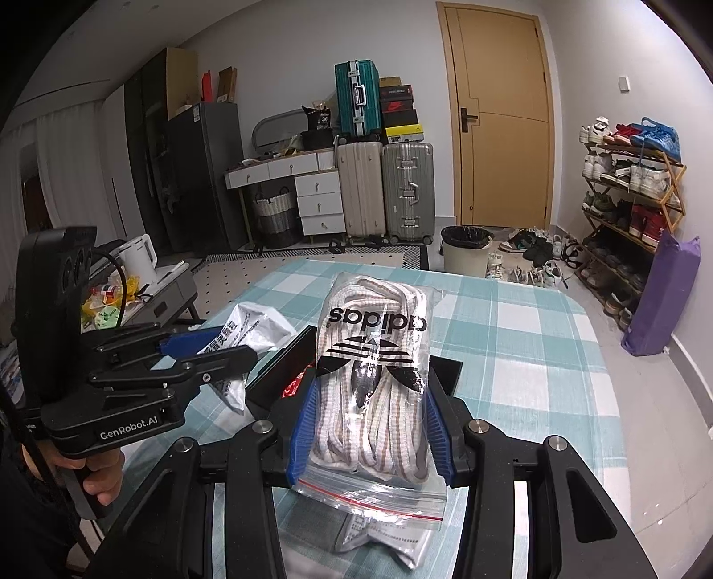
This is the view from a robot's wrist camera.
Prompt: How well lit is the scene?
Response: Evenly and fairly brightly lit

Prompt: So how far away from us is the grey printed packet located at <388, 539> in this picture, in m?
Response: Roughly 0.154 metres.

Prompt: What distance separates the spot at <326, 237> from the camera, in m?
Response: 2.130 metres from the camera.

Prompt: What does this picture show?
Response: Hand-held grippers work over a checked tablecloth, one holding a clear Adidas bag of folded striped fabric or cord, in a room with suitcases, a door and a shoe rack.

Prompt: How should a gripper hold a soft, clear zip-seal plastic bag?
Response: Grip it gently but firmly on both sides so it doesn't slip or tear.

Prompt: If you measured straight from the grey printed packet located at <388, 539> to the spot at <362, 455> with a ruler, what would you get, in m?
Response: approx 0.139 metres

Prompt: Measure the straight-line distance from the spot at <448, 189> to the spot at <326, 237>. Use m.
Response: Looks like 1.122 metres.

